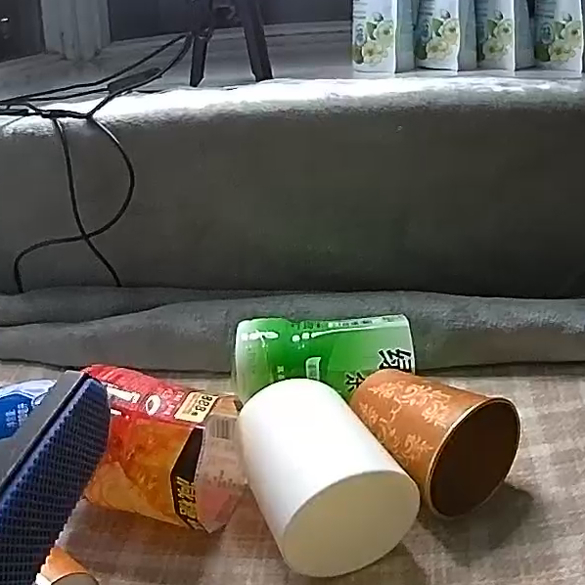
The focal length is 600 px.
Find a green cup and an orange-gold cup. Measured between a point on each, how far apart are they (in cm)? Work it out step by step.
Green cup: at (273, 350), depth ≈ 38.1 cm
Orange-gold cup: at (435, 416), depth ≈ 30.2 cm
Gap in the image plane ≈ 9.6 cm
Depth gap = 38.1 - 30.2 = 7.9 cm
Straight-line distance = sqrt(gap in the image plane^2 + depth gap^2) = sqrt(9.6^2 + 7.9^2) = 12.4 cm
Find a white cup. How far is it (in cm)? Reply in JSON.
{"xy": [337, 505], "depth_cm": 25.5}
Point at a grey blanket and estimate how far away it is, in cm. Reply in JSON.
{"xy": [158, 328], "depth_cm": 44.8}
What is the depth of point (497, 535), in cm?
29.2
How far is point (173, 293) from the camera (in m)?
0.474
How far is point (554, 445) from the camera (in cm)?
35.4
